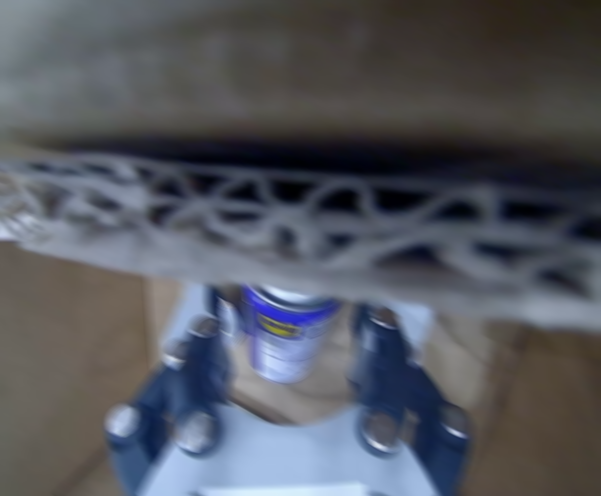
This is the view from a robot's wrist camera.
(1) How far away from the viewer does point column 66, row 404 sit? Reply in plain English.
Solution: Maybe 17.4cm.
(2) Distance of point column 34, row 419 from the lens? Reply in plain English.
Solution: Somewhere near 15.5cm.
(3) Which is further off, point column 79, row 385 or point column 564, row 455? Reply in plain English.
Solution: Probably point column 79, row 385.
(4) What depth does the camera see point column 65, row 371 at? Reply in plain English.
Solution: Its depth is about 17.3cm.
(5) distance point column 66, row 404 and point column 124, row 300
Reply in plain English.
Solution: About 8.1cm apart.
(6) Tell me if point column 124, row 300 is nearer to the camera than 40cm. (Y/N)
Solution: Y
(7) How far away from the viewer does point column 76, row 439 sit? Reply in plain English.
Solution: Approximately 18.2cm.
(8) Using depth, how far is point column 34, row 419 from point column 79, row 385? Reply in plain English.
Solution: That's roughly 3.2cm.
